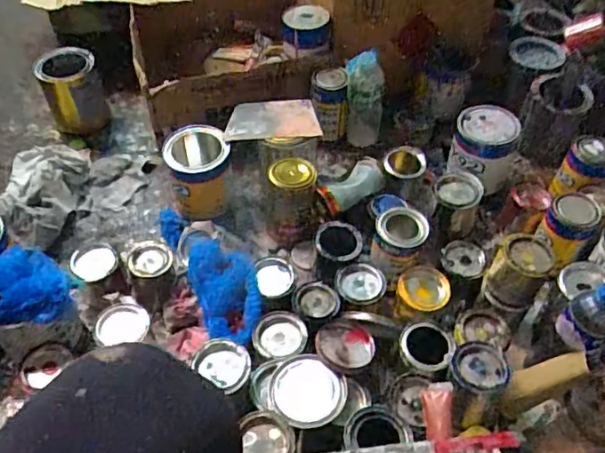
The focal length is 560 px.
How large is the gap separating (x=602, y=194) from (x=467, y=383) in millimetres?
428

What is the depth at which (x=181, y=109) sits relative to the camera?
3.569ft

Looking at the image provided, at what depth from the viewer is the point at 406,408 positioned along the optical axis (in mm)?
699

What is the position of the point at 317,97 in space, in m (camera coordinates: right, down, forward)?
(0.026, -0.233, 1.016)

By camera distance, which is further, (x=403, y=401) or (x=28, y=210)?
(x=28, y=210)

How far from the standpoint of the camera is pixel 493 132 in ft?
3.02

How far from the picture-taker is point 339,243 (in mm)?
895

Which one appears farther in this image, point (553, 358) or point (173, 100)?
point (173, 100)

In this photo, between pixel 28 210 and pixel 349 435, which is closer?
pixel 349 435

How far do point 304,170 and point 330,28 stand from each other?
1.100 ft

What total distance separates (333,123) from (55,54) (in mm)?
540

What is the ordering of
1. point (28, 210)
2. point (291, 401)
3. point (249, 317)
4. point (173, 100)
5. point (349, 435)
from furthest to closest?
point (173, 100) > point (28, 210) > point (249, 317) > point (291, 401) > point (349, 435)

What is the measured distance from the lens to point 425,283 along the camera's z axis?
83.1cm

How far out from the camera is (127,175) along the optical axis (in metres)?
1.03

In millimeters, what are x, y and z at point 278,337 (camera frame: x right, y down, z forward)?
(-33, 152, 771)

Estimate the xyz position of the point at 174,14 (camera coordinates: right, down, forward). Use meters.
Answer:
(-0.278, -0.462, 1.230)

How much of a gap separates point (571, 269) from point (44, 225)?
783 mm

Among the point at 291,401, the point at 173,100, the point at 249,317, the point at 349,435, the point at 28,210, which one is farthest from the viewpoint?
the point at 173,100

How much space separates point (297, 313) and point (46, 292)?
325mm

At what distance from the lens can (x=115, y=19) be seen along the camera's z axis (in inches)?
49.96

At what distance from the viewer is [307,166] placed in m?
0.86

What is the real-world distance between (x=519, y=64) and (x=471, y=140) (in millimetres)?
273

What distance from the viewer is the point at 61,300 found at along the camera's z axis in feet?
2.32
